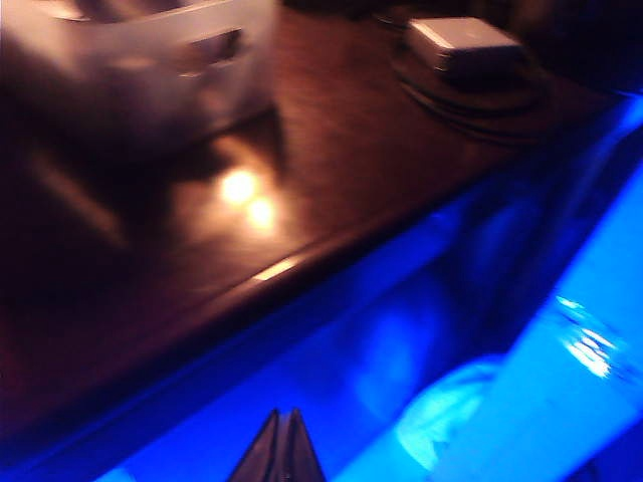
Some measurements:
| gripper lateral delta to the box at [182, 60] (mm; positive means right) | -83 |
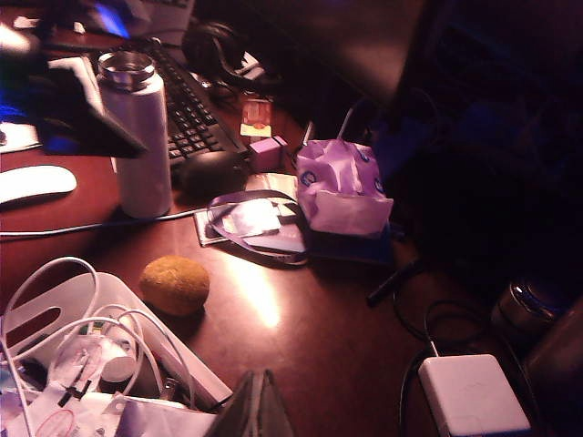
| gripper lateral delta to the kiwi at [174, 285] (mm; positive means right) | -119 |
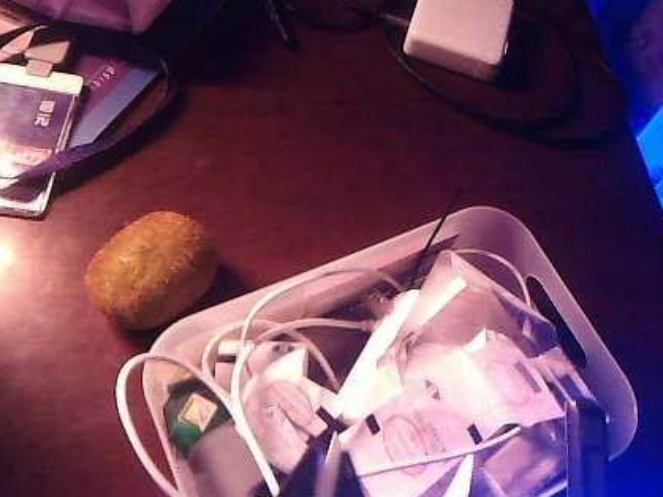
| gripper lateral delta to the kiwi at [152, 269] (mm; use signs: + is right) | -127 |
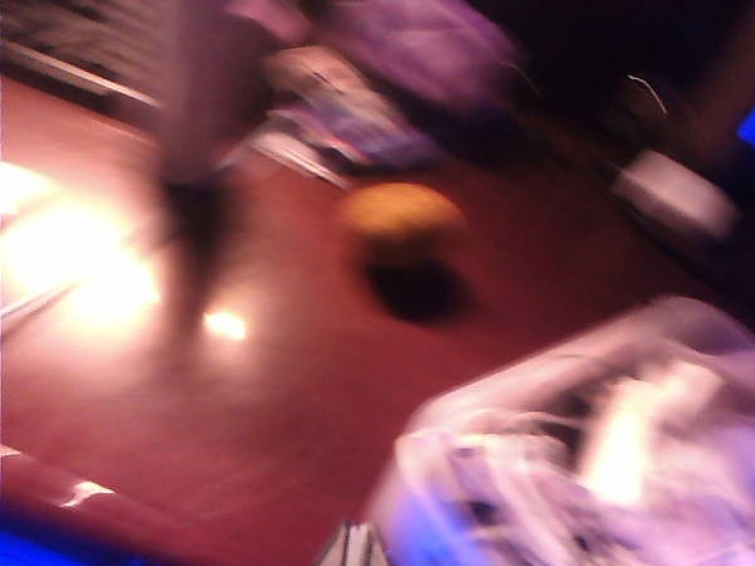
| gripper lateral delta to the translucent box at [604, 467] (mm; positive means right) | +98 |
